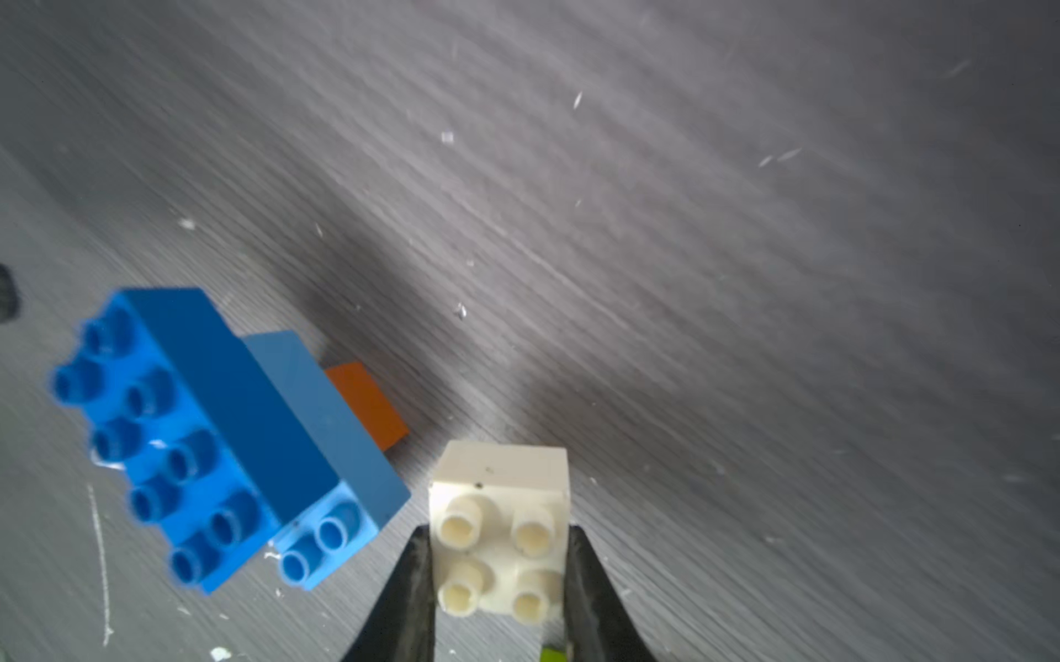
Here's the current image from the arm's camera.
(1) Which has the larger depth value, the orange brick at column 355, row 384 or the blue brick at column 171, row 389? Use a full sentence.
Solution: Of the two, the orange brick at column 355, row 384 and the blue brick at column 171, row 389, the farther is the orange brick.
(2) Give an estimate of the overall length of the blue brick at column 171, row 389. Answer in centimetres. Use a full sentence.
Solution: In real life, the blue brick at column 171, row 389 is about 6 cm long.
